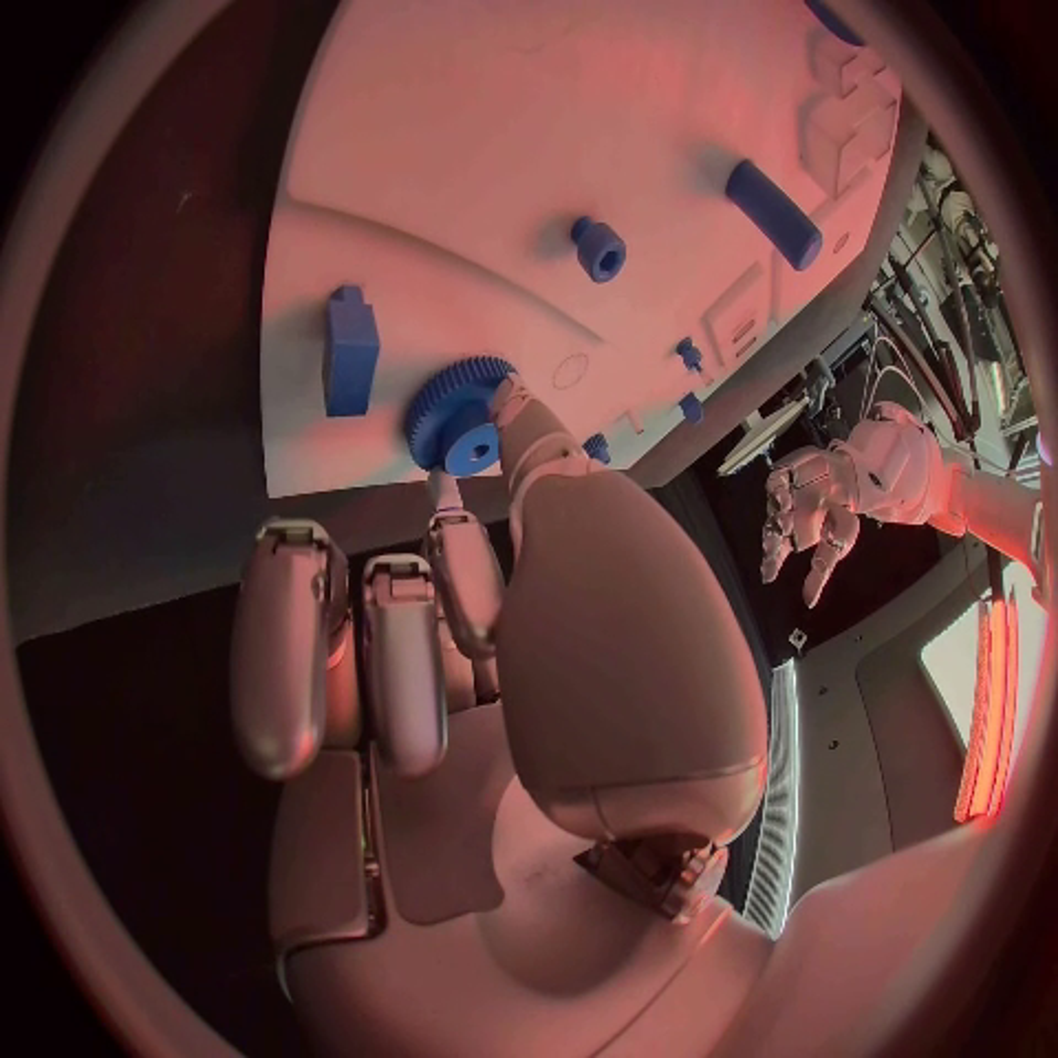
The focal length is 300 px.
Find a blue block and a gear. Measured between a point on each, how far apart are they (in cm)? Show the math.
Blue block: pixel (351, 351), depth ≈ 6.0 cm
Gear: pixel (457, 417), depth ≈ 12.0 cm
Gap in the image plane ≈ 1.4 cm
Depth gap = 12.0 − 6.0 = 6.0 cm
Straight-line distance = √(gap in the image plane² + depth gap²) = √(1.4² + 6.0²) = 6.2 cm
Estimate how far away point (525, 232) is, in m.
0.067
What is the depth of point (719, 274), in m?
0.127
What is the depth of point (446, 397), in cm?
11.1
